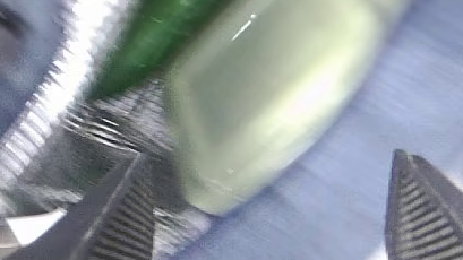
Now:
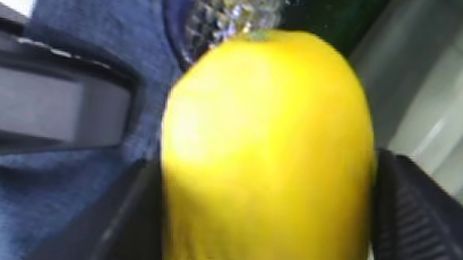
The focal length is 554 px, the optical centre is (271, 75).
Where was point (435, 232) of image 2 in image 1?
on the gripper
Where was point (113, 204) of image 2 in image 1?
on the gripper
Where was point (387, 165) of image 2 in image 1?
on the gripper
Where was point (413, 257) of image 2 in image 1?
on the gripper
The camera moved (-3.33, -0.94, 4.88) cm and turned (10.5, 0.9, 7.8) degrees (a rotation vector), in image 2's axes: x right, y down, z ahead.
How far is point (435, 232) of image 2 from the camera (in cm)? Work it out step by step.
Same point in image 1: it moves with the camera, so can't triangulate
Estimated depth ≈ 8.6 cm
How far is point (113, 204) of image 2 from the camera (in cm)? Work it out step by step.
Same point in image 1: it moves with the camera, so can't triangulate
Estimated depth ≈ 9.4 cm
